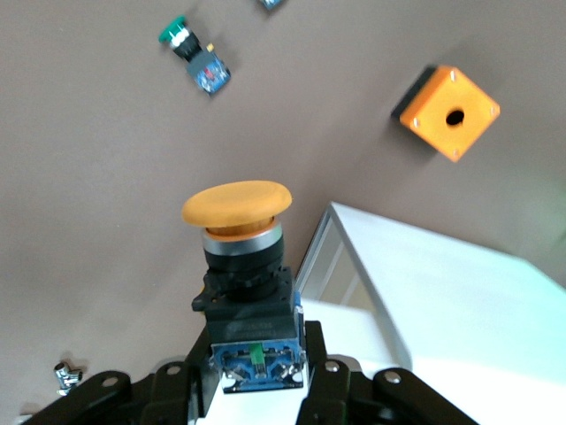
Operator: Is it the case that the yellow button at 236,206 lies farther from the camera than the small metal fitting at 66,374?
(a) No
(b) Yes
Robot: a
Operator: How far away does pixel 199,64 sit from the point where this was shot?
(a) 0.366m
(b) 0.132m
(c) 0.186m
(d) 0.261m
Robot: a
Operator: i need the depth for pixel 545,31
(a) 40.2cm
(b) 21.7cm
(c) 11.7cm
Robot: a
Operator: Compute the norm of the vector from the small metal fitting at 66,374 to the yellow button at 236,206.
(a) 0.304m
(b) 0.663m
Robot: b
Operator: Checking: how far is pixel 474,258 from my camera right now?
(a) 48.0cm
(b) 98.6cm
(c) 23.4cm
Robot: a
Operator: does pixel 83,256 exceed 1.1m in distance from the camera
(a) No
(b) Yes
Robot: a
